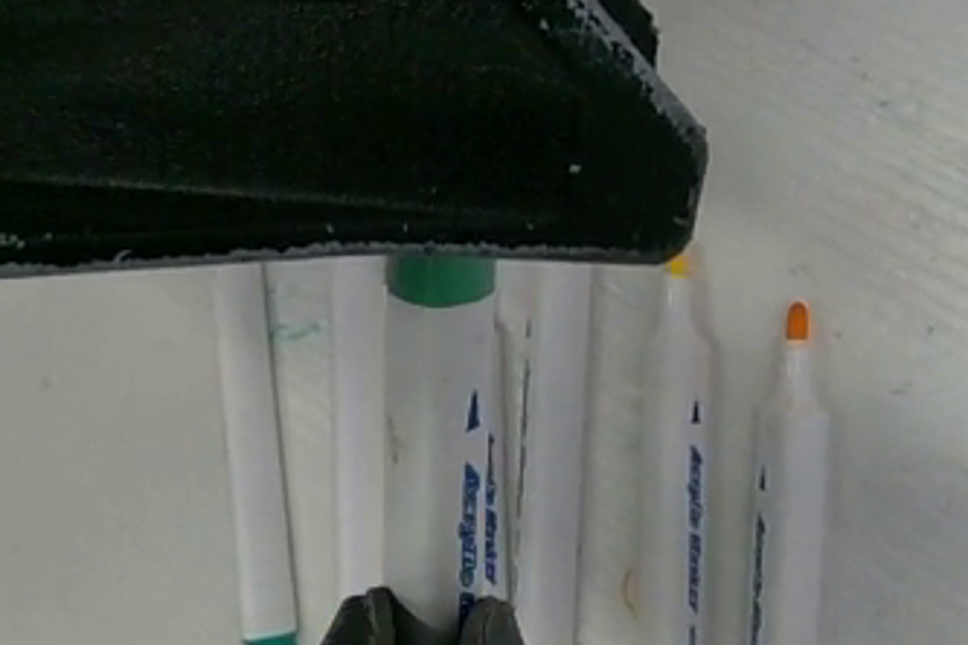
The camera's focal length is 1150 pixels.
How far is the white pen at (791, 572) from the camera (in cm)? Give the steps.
Actual size ≈ 1.3 cm
Edge pixels: (750, 570), (819, 574)
Size in pixels = √((819 - 750)² + (574 - 570)²) = 69 px
Depth = focal length · actual size / size in pixels = 1150 · 1.3 / 69 = 21.7 cm
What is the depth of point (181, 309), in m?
0.270
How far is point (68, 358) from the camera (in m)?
0.283
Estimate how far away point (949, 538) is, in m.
0.214
